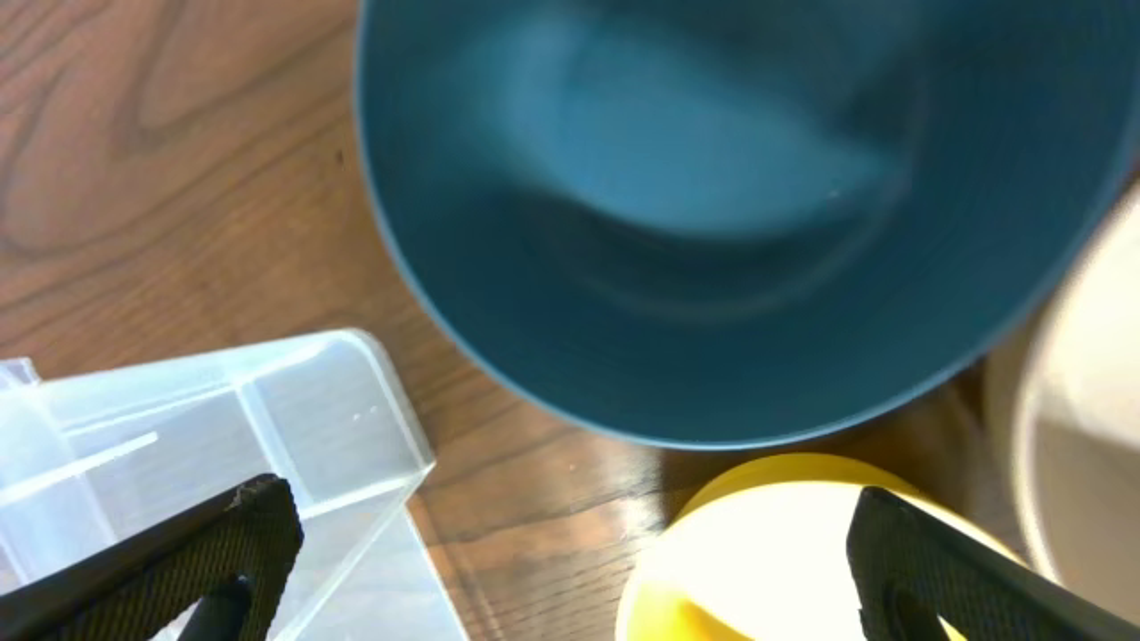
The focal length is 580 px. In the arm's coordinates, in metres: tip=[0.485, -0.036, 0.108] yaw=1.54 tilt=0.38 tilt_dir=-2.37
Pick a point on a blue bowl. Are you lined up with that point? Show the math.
Blue bowl: at (738, 203)
Going straight down, the gripper lands at: (622, 423)
Gap right in the image ≈ 0.025 m
Gap up in the image ≈ 0.056 m
Image right, in the arm's axes = (cos(yaw), sin(yaw)) = (cos(1.54), sin(1.54)) = (0.031, 1.000)
Image up, in the arm's axes = (-sin(yaw), cos(yaw)) = (-1.000, 0.031)
Move = gap right × image right + gap up × image up = 0.025 × (0.031, 1.000) + 0.056 × (-1.000, 0.031) = (-0.055, 0.027) m
Target = tip + move = (0.485, -0.036) + (-0.055, 0.027) = (0.430, -0.009) m
Distance to move = √((-0.055)² + 0.027²) = 0.061 m
Lined up (within 0.02 m)? 0.061 ≥ 0.02, so no
